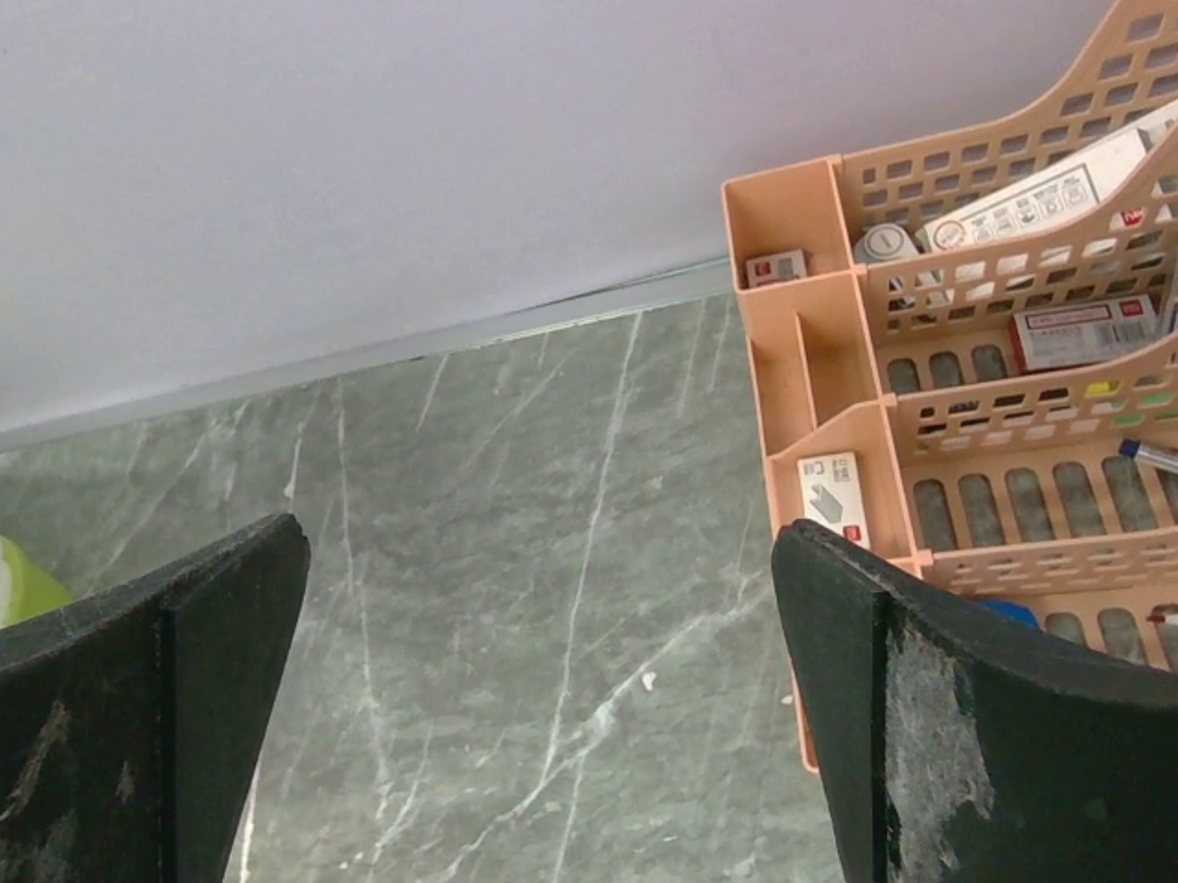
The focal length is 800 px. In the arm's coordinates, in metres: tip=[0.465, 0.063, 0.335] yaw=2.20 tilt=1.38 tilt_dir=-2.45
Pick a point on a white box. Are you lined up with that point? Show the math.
White box: pixel (827, 473)
Going straight down, the gripper lands at: (750, 754)
Error right in the picture ≈ 0.061 m
Error up in the picture ≈ 0.133 m
Picture right, in the arm's axes = (cos(yaw), sin(yaw)) = (cos(2.20), sin(2.20)) = (-0.589, 0.808)
Picture up, in the arm's axes = (-sin(yaw), cos(yaw)) = (-0.808, -0.589)
Move = error right * picture right + error up * picture up = 0.061 * (-0.589, 0.808) + 0.133 * (-0.808, -0.589) = (-0.143, -0.029) m
Goal = tip + move = (0.465, 0.063) + (-0.143, -0.029) = (0.322, 0.034) m
Length of the move = sqrt((-0.143)^2 + (-0.029)^2) = 0.146 m
Lined up (within 0.02 m)? 0.146 >= 0.02, so no
